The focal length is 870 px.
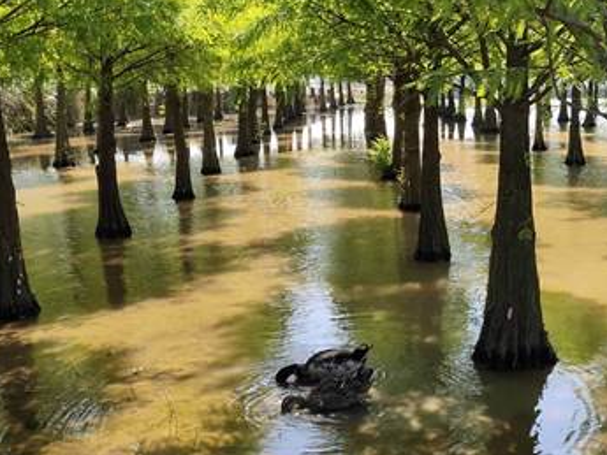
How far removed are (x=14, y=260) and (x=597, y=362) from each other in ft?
30.7

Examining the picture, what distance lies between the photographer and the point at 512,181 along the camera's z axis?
420 inches

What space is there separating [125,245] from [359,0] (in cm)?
1081

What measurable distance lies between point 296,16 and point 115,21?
2.64 meters

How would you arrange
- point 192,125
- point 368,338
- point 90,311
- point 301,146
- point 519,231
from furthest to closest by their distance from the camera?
point 192,125, point 301,146, point 90,311, point 368,338, point 519,231

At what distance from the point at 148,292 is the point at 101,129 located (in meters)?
6.88

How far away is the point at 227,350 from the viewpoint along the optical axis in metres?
12.5

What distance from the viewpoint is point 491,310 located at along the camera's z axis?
11.0 meters

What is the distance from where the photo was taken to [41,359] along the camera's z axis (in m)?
12.6

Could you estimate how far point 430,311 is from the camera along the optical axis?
13.9 meters

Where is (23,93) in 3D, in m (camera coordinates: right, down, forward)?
(-16.72, -8.04, 54.13)

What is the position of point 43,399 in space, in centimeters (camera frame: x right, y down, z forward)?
(-317, 211, 1097)

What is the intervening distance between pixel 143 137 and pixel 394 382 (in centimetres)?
4157

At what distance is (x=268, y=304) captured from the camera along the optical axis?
14.8 metres

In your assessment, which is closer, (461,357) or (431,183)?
(461,357)

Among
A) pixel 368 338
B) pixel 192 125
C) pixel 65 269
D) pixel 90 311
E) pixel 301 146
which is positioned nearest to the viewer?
pixel 368 338

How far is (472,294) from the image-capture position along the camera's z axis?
14844mm

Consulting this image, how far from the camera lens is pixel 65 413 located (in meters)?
10.4

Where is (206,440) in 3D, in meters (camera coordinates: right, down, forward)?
(-1.02, 2.27, 9.39)

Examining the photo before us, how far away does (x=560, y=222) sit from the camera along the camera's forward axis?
21.1 m

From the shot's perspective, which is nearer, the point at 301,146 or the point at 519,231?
the point at 519,231

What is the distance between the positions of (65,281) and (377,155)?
15701 mm

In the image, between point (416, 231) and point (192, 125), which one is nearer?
point (416, 231)
